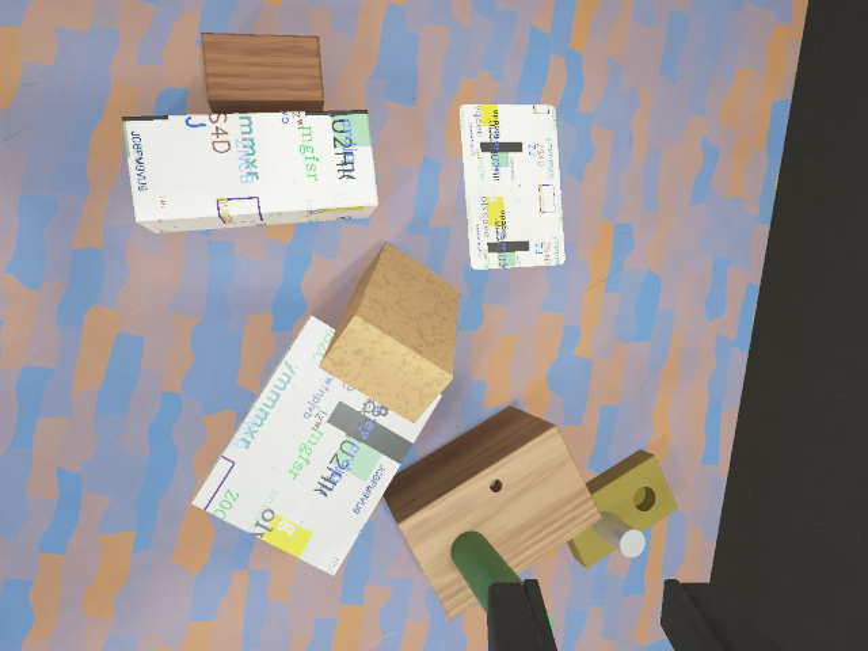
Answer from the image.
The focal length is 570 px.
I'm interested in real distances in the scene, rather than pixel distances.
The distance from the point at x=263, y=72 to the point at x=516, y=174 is 5.3 in.
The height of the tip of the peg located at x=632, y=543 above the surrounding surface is 1.0 in.
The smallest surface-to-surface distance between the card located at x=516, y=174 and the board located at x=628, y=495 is 4.6 in.
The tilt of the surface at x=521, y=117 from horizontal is 0°.
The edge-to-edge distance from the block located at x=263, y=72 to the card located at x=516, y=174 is 2.8 in.
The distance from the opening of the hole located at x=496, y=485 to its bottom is 0.3 in.
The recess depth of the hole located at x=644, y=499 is 0.4 in.
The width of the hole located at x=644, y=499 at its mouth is 0.5 in.
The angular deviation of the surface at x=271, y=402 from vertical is 90°.
